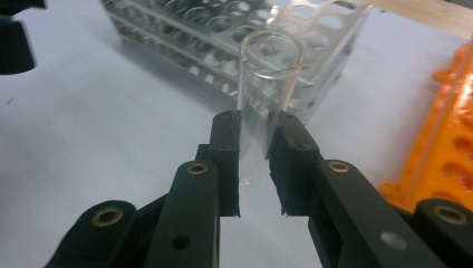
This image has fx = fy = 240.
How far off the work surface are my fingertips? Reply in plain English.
I'd estimate 9.1 centimetres.
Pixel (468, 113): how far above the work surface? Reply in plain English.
It's 4.9 centimetres up.
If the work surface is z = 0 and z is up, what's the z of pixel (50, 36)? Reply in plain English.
It's 0.0 centimetres up.
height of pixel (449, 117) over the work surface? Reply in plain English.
Its height is 4.8 centimetres.
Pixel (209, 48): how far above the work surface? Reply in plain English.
It's 4.6 centimetres up.
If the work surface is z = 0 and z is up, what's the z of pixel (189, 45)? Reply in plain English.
Its height is 4.3 centimetres.
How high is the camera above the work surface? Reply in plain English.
It's 19.2 centimetres up.
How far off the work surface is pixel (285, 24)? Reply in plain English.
It's 7.5 centimetres up.
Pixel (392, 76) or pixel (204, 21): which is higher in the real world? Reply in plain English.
Pixel (204, 21) is higher.
